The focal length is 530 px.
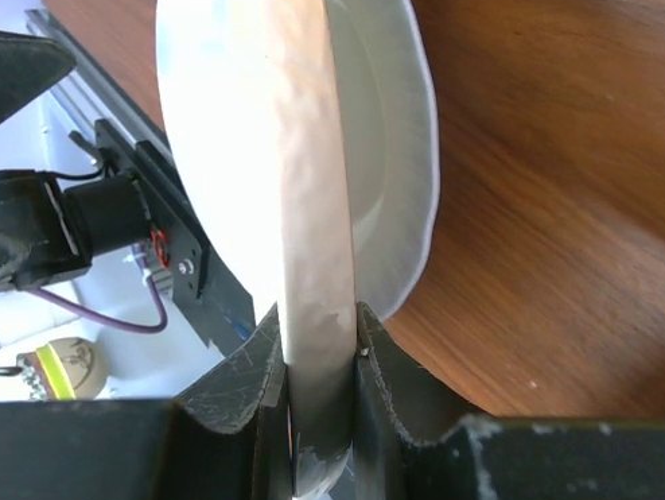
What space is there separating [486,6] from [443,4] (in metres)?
0.019

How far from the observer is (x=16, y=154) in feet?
2.229

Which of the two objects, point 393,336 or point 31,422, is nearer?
point 31,422

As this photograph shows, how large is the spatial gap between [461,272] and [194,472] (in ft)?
0.680

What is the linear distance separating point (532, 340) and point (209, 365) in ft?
1.151

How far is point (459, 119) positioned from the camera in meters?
0.212

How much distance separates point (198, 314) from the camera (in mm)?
476

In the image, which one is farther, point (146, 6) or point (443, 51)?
point (146, 6)

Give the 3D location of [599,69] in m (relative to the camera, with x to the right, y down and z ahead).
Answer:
(0.085, -0.057, 0.167)

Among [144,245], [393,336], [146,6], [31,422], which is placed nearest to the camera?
[31,422]

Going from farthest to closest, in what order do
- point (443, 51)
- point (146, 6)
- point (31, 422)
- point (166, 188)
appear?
point (166, 188) → point (146, 6) → point (443, 51) → point (31, 422)

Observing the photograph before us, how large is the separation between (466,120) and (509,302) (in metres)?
0.078

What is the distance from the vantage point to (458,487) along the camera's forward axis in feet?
0.115

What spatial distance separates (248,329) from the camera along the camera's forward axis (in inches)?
15.95

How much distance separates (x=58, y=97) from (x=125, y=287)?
0.759 ft

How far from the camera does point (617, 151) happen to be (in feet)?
0.562

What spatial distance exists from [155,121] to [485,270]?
31.5 centimetres

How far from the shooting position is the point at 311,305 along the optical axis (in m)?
0.096

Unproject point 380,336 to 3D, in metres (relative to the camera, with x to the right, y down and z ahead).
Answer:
(0.010, 0.018, 0.113)

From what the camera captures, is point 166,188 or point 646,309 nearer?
point 646,309

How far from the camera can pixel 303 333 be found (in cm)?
9.7

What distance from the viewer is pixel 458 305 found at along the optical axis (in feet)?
0.807

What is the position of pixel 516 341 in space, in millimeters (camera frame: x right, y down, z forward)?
(79, 39, 227)
